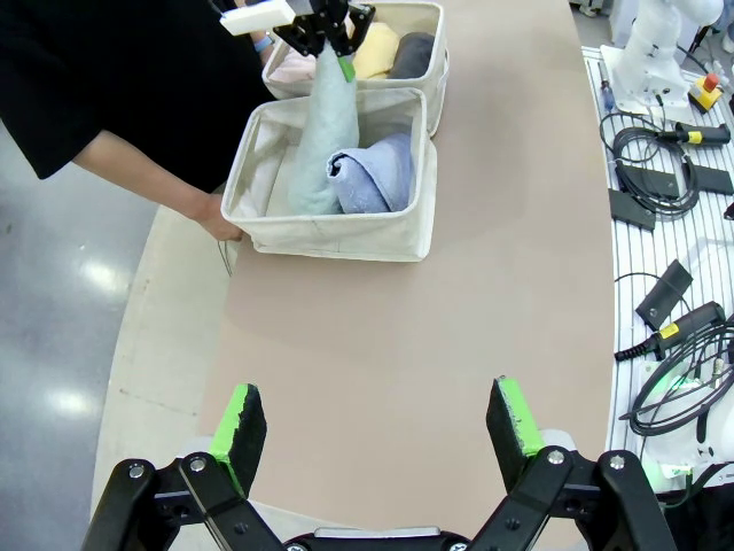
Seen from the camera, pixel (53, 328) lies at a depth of 1.78 metres.
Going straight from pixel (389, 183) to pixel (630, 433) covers 0.58 metres.
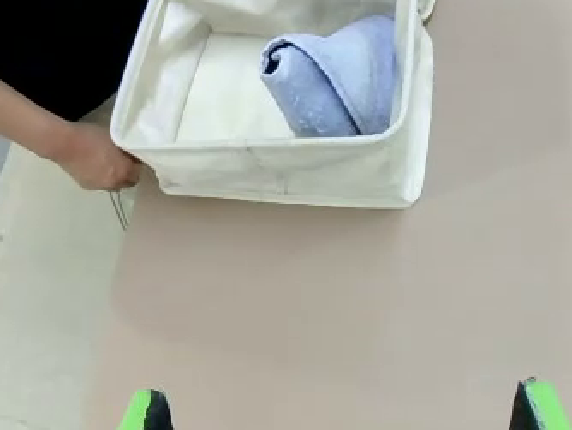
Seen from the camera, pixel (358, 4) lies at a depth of 0.64 metres.
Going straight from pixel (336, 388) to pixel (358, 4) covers 0.40 metres.
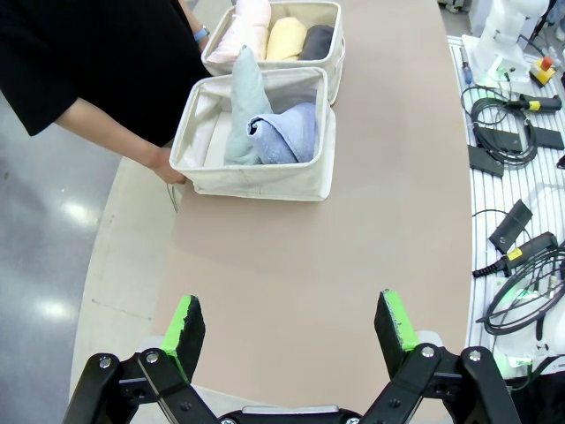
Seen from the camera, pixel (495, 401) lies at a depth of 0.07 metres.
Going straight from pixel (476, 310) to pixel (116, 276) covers 1.67 metres.
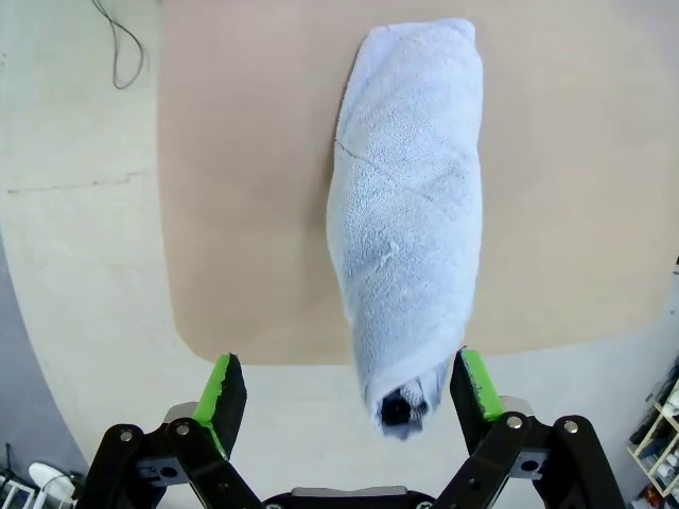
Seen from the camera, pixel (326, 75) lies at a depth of 0.26 metres.
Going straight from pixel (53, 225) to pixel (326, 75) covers 1.30 metres.
